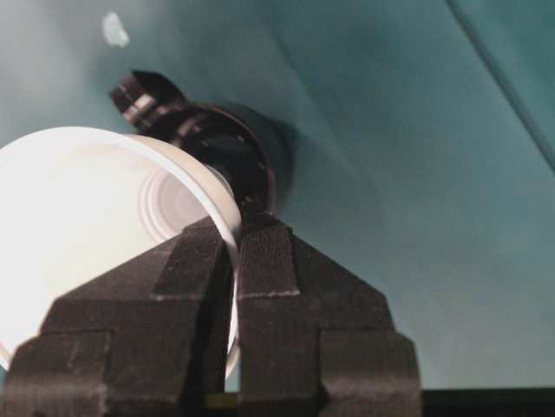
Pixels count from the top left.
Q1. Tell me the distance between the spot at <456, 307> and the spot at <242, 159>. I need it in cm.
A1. I'd say 14.1 centimeters.

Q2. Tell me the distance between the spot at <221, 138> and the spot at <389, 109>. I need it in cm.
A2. I'd say 8.9 centimeters.

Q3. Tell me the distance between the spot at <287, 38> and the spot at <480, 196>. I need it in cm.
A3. I'd say 13.0 centimeters.

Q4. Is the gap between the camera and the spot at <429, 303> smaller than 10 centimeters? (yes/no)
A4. no

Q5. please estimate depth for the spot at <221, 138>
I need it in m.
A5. Around 0.298 meters.

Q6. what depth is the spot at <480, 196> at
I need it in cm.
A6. Estimated at 29.3 centimeters.

